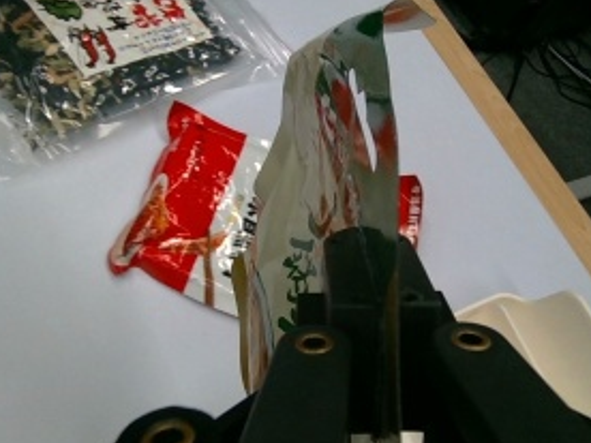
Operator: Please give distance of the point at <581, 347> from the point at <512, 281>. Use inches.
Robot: 4.3 inches
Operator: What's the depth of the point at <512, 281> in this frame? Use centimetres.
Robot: 40.2 centimetres
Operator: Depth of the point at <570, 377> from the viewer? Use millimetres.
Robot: 302 millimetres
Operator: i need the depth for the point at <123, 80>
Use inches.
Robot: 14.9 inches
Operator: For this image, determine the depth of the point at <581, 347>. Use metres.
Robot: 0.296 metres
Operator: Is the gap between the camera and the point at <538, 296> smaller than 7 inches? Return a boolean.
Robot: false
